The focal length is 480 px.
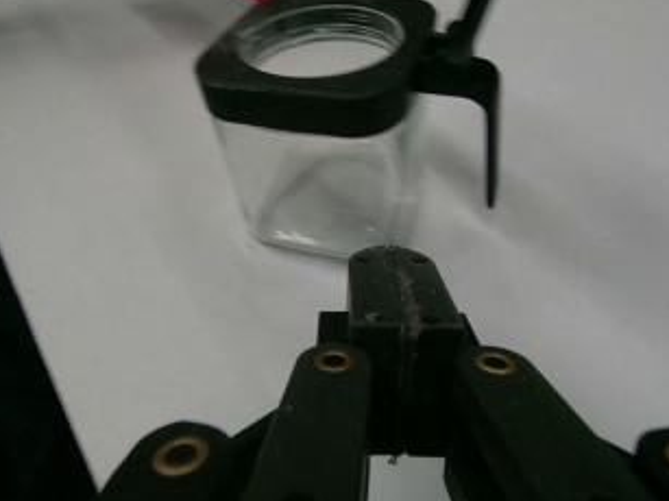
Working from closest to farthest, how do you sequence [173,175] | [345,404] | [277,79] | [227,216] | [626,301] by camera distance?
1. [345,404]
2. [277,79]
3. [626,301]
4. [227,216]
5. [173,175]

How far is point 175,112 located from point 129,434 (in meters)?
0.201

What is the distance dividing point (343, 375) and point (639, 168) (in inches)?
8.55

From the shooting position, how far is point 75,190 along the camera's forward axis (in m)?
0.254

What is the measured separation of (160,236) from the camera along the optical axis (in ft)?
0.737

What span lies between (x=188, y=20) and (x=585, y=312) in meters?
0.357

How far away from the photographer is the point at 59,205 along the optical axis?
247 mm

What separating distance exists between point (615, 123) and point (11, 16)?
497 mm

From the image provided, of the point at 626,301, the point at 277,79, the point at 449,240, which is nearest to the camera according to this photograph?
the point at 277,79

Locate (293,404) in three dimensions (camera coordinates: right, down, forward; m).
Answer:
(-0.005, 0.020, 0.062)

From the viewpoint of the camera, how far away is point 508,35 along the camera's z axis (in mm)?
311

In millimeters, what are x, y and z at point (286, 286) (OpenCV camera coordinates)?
(-20, 15, 198)

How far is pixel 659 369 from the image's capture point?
160mm

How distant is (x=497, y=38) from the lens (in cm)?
31.1

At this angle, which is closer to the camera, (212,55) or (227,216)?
(212,55)

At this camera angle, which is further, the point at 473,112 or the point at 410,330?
the point at 473,112

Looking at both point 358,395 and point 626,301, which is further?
point 626,301

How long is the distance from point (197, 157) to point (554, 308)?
0.194 m

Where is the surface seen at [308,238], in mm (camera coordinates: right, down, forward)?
(-12, -5, 210)

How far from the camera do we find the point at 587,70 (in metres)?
0.277

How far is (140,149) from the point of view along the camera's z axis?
272mm

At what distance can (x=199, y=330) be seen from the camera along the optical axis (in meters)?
0.188

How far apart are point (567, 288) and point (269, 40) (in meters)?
0.150
